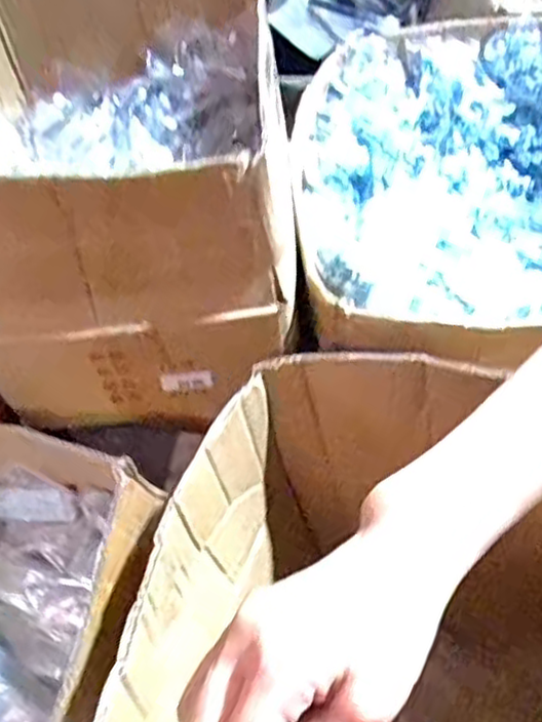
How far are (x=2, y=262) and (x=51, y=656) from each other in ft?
1.236

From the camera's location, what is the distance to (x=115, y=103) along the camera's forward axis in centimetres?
68.7

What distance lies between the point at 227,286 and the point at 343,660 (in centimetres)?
29.7

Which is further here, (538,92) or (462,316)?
(538,92)

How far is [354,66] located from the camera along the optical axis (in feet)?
2.327

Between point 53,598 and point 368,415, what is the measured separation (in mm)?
338

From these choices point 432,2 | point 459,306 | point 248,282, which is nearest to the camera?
point 248,282

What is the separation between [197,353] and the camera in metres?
0.566

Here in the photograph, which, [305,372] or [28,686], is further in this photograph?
[28,686]

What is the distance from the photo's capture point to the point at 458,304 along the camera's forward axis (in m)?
0.580

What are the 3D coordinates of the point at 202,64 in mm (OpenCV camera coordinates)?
(-58, -254, 646)

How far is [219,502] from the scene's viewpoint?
0.551 metres

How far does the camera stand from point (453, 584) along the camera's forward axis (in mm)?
322

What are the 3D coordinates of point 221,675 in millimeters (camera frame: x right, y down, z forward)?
(-20, 125, 296)

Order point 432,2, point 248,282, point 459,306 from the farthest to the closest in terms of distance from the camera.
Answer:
point 432,2
point 459,306
point 248,282

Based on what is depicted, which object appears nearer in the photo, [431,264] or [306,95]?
[431,264]

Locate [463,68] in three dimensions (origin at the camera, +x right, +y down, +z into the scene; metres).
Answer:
(0.183, -0.278, 0.703)

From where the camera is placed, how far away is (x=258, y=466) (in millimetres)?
594

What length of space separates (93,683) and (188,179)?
342mm

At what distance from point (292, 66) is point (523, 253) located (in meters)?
0.334

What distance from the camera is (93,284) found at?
0.521m

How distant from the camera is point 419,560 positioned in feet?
1.074

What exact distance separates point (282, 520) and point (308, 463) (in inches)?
3.79
